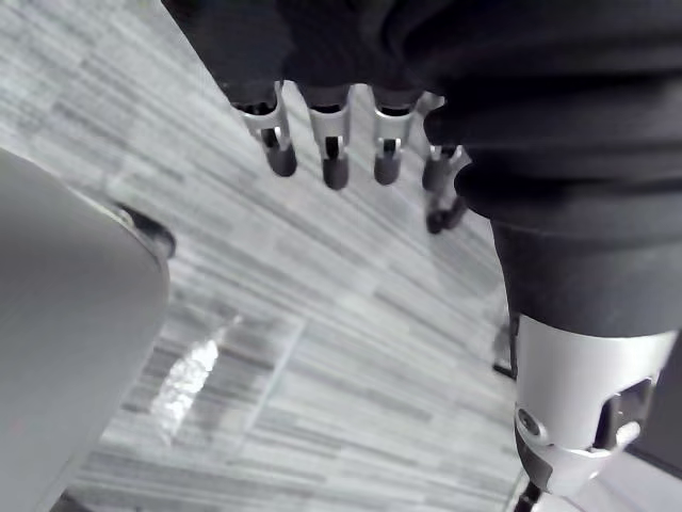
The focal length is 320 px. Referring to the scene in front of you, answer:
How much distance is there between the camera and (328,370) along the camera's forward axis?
0.719 metres

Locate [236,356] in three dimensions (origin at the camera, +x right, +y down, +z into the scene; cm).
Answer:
(-22.2, 17.9, 62.2)

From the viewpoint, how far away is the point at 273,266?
639 millimetres

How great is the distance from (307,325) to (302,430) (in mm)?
232

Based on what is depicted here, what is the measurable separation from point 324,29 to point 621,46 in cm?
5.6

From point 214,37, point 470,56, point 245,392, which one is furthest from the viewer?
point 245,392

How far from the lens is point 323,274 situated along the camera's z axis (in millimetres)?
692

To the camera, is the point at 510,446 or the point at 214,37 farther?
the point at 510,446

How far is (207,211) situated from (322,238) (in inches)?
8.92

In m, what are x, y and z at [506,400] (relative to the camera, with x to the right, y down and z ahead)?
(0.492, 0.432, 1.021)

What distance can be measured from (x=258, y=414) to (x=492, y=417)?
2.403 ft

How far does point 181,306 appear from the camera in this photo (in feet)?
1.868

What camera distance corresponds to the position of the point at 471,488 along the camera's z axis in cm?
97.6

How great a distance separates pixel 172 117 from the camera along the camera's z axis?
53.6 cm

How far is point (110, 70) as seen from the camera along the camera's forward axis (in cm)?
49.4

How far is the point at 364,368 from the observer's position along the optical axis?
76.4cm

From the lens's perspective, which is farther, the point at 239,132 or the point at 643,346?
the point at 239,132

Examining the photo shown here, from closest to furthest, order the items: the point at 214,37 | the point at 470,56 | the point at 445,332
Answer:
the point at 470,56, the point at 214,37, the point at 445,332

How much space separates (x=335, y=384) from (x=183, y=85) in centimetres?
64.7

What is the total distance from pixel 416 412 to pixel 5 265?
878mm

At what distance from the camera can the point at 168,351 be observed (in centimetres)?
56.8

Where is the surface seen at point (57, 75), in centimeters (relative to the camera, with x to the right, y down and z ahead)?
(-43.0, -27.4, 46.6)

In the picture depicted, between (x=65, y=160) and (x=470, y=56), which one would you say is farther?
(x=65, y=160)
